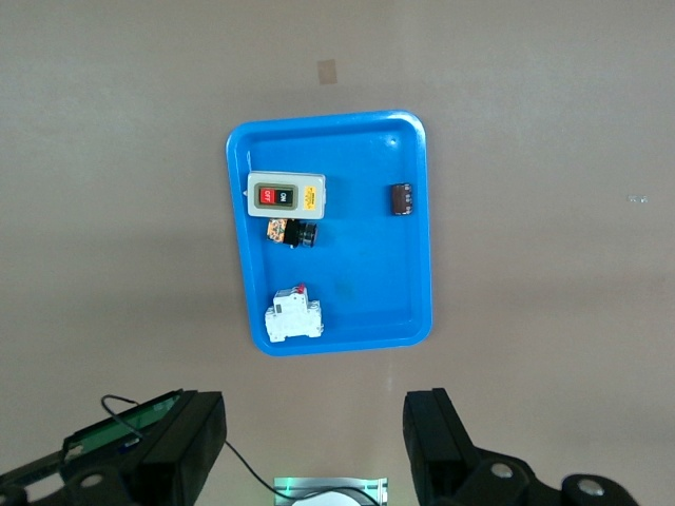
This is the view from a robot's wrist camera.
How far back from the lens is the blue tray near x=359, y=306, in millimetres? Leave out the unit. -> 618
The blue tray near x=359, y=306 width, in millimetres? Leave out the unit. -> 265
